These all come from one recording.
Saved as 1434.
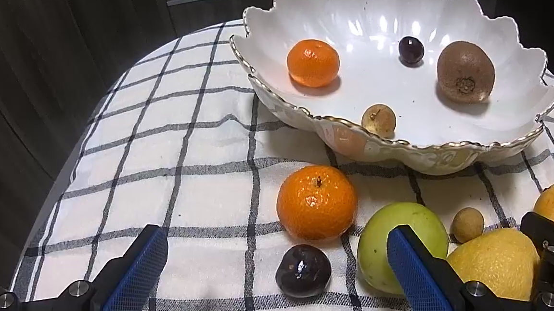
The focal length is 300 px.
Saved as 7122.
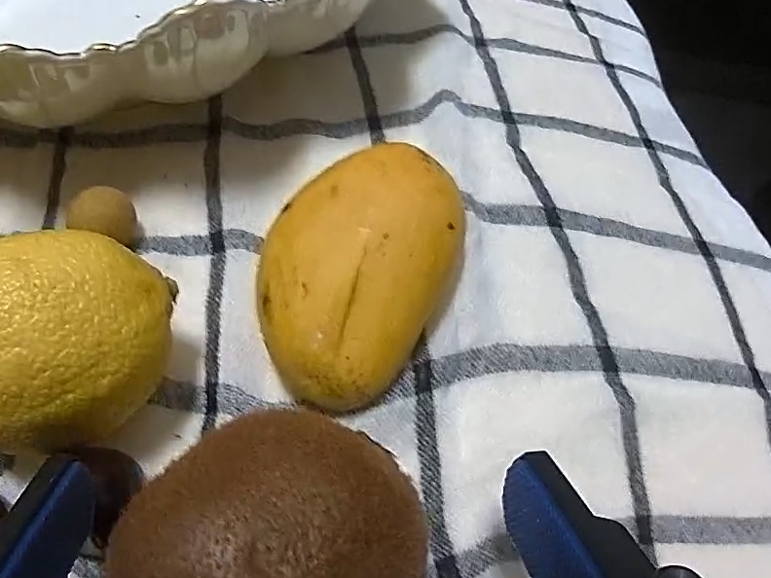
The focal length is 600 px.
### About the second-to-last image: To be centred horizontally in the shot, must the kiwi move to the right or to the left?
Left

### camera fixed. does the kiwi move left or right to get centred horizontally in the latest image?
Right

